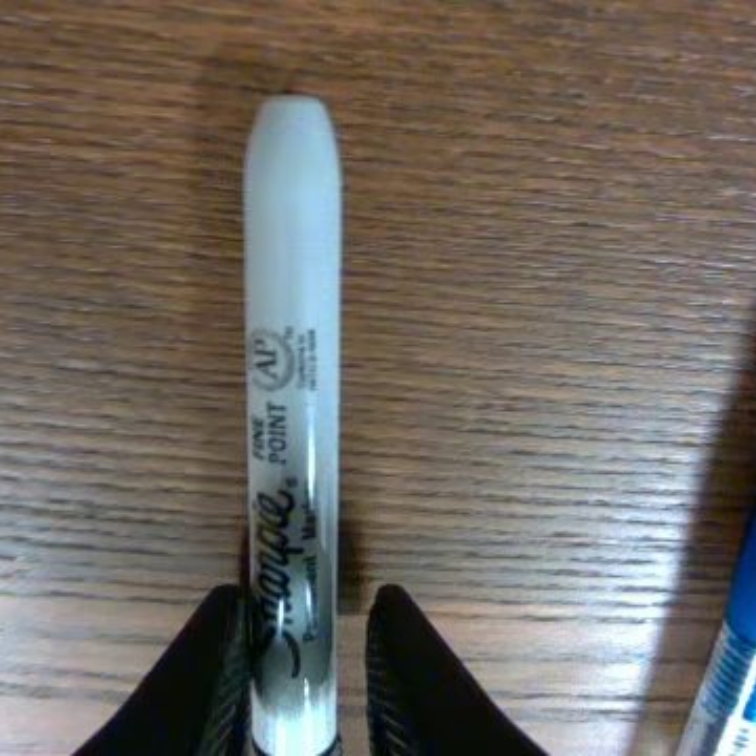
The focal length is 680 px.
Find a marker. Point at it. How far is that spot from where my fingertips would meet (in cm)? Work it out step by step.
Where the fingertips would meet: pixel (315, 621), depth: about 9.5 cm
Marker: pixel (292, 177), depth: about 7.1 cm
Ahead = object depth - fingertip depth = 7.1 - 9.5 = -2.4 cm
Right of the fingertips: about -0.2 cm
Down from the fingertips: about -5.5 cm
Distance = sqrt(ahead^2 + right^2 + down^2) = sqrt((-2.4)^2 + (-0.2)^2 + (-5.5)^2) = 6.0 cm
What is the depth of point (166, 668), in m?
0.069
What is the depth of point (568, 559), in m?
0.101
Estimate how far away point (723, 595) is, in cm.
10.3
